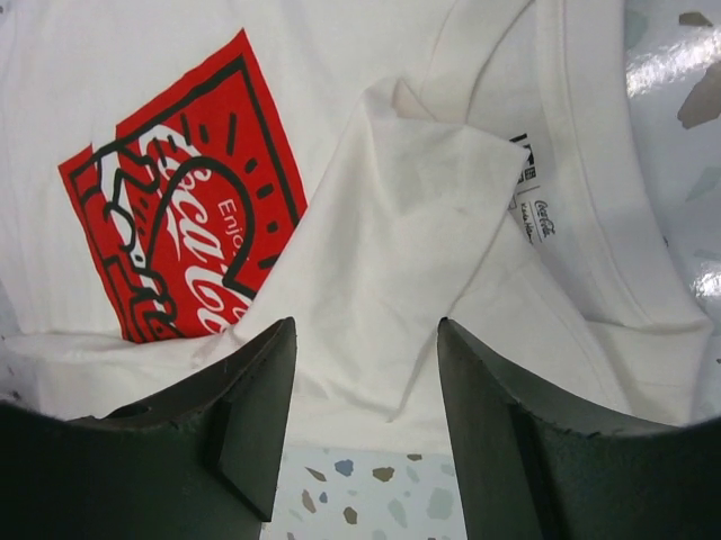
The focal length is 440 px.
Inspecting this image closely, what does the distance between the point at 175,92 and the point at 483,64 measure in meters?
0.202

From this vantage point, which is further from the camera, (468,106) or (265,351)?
(468,106)

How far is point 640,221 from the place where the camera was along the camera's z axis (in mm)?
179

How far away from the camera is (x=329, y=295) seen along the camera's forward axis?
0.890 feet

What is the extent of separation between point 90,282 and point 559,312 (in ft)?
1.331

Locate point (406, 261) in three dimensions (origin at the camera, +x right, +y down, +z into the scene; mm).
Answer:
(20, -8, 239)

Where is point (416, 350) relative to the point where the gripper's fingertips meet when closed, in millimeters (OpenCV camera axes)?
(28, 24, 102)

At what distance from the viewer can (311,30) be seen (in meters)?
0.227

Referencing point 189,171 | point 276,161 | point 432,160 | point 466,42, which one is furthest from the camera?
point 189,171

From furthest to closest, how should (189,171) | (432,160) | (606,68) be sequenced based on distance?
(189,171) → (432,160) → (606,68)

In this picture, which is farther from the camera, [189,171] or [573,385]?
[189,171]

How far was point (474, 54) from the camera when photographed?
19.3 centimetres

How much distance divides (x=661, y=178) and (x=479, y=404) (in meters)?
0.138

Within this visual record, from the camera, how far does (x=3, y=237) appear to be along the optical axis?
0.482 metres

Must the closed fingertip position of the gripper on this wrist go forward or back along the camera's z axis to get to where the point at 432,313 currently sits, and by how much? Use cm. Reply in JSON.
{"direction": "forward", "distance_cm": 9.0}

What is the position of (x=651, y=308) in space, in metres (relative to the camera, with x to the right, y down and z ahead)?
(0.120, 0.014, 0.186)

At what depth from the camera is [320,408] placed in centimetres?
30.3

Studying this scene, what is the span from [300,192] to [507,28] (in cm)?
13.6

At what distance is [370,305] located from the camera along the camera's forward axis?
0.259 meters

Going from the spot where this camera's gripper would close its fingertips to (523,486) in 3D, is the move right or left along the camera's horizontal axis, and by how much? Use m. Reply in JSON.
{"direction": "right", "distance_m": 0.025}

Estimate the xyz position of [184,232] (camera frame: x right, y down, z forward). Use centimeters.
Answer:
(-13.5, -3.3, 32.1)

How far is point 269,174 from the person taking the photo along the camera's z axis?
0.878ft

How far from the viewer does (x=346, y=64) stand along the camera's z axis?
224 mm

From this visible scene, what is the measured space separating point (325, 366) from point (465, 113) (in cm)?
17.6

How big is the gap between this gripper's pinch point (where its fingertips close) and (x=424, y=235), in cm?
9.4

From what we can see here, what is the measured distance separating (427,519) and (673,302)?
200mm
